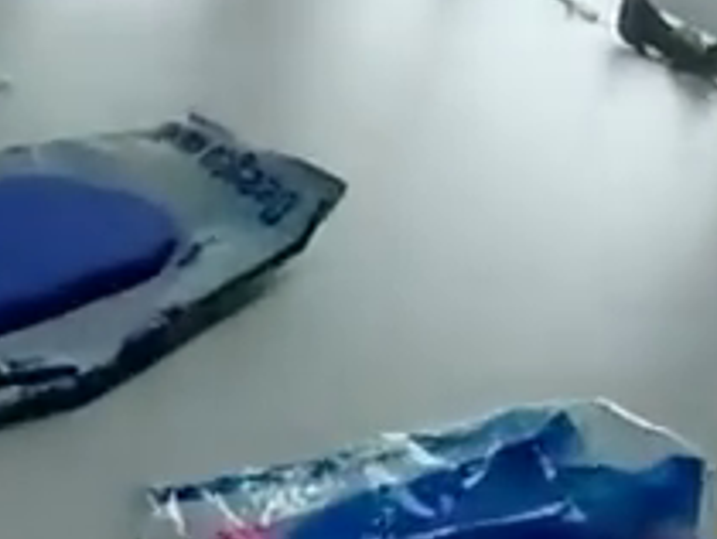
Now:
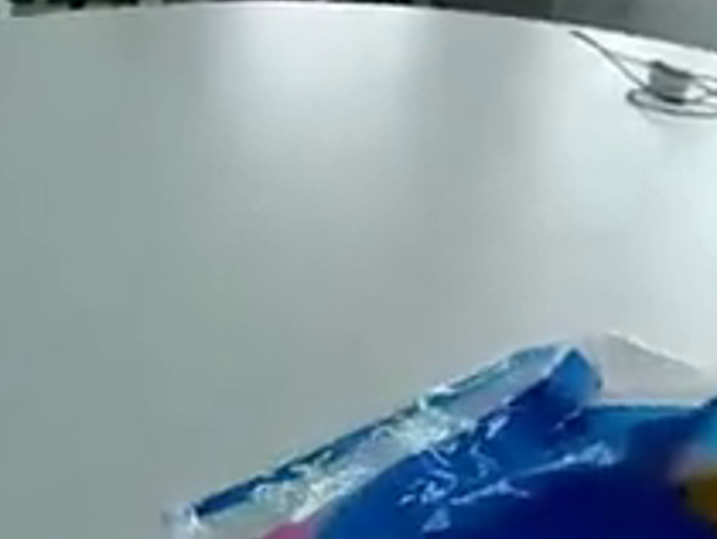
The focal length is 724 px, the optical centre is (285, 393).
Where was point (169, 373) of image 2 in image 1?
[166, 81]
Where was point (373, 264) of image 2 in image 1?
[255, 44]
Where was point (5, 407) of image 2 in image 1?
[83, 95]
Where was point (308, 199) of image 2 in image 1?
[203, 18]
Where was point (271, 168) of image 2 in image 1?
[172, 6]
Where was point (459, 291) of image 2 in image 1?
[308, 54]
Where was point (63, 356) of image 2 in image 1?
[102, 78]
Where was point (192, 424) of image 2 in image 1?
[190, 96]
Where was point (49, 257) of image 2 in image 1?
[61, 45]
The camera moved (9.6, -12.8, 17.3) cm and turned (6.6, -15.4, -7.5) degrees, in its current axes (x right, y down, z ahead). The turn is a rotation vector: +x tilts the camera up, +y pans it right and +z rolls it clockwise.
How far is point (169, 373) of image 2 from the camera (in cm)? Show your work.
Match in image 1: (166, 81)
Lens distortion: too large to triangulate
Depth by eye ≈ 23.2 cm
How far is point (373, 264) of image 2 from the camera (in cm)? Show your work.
Match in image 1: (255, 44)
Lens distortion: too large to triangulate
Depth by eye ≈ 30.0 cm
